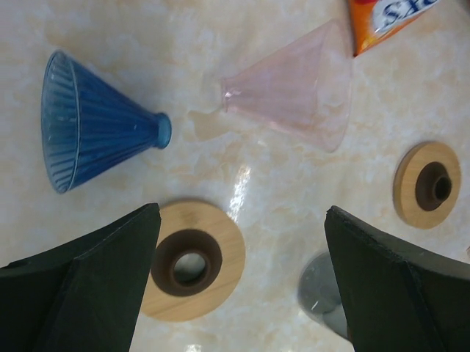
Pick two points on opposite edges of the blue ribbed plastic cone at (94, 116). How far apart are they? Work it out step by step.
True size ≈ 7.4 cm
Endpoints: (67, 55), (115, 164)
Size in the image = √((115 - 67)² + (164 - 55)²) = 119 px
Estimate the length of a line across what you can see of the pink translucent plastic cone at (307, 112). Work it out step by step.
True size ≈ 12.4 cm
Endpoints: (275, 53), (329, 151)
Size in the image = √((329 - 275)² + (151 - 53)²) = 112 px
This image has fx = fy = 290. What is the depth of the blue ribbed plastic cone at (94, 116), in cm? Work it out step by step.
Distance = focal length × true size / size in the image = 290 × 7.4 / 119 = 18.0 cm
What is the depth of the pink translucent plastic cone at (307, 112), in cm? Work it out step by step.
Distance = focal length × true size / size in the image = 290 × 12.4 / 112 = 32.1 cm
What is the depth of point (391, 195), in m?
0.38
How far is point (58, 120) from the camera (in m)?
0.22
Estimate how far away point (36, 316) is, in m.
0.06
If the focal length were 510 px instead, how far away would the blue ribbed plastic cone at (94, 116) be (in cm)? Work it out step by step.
Distance = focal length × true size / size in the image = 510 × 7.4 / 119 = 31.7 cm
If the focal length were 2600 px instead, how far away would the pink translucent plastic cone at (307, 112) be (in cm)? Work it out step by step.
Distance = focal length × true size / size in the image = 2600 × 12.4 / 112 = 287.9 cm
